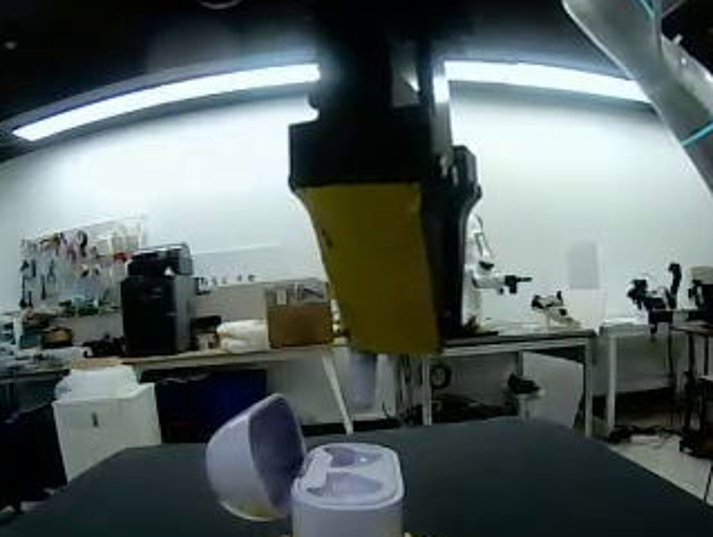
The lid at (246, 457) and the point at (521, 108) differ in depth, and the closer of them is the lid at (246, 457).
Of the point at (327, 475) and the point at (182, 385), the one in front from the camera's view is the point at (327, 475).
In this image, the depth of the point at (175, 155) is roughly 3.2 m.
